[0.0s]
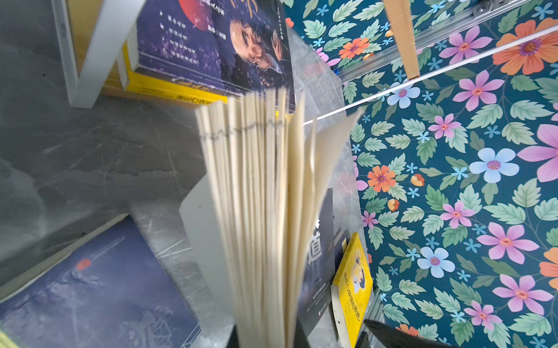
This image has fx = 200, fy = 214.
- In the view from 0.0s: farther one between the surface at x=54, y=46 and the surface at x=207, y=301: the surface at x=207, y=301
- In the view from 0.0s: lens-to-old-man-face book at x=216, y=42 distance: 19 centimeters
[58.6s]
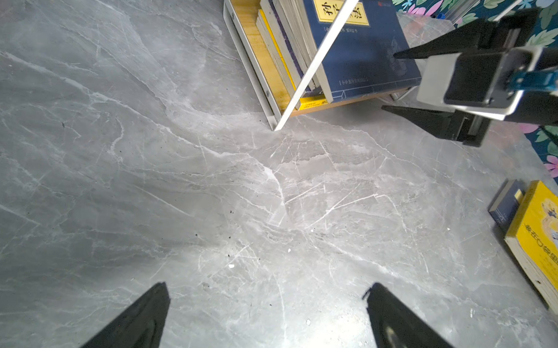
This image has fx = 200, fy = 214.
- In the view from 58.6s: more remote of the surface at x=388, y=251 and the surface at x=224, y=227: the surface at x=388, y=251
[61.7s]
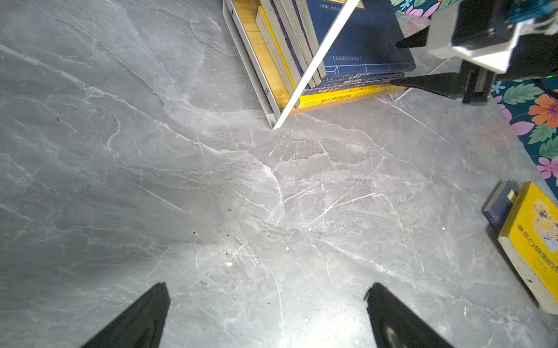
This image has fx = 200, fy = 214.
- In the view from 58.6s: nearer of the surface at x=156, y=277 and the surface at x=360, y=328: the surface at x=156, y=277
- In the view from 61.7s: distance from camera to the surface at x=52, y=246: 17 centimeters
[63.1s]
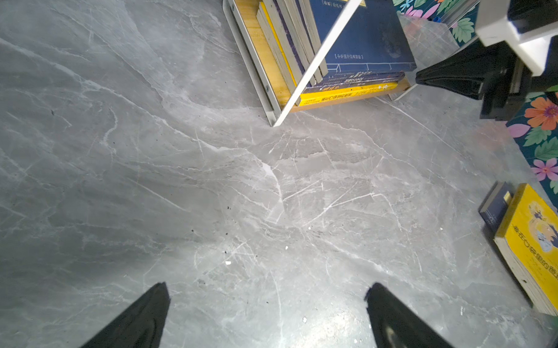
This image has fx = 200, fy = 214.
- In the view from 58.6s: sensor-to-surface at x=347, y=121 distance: 35 centimeters
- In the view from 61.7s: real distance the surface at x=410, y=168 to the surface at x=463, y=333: 24 centimeters
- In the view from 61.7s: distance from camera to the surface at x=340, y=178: 31 centimeters
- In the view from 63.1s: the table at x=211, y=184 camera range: 23 centimeters
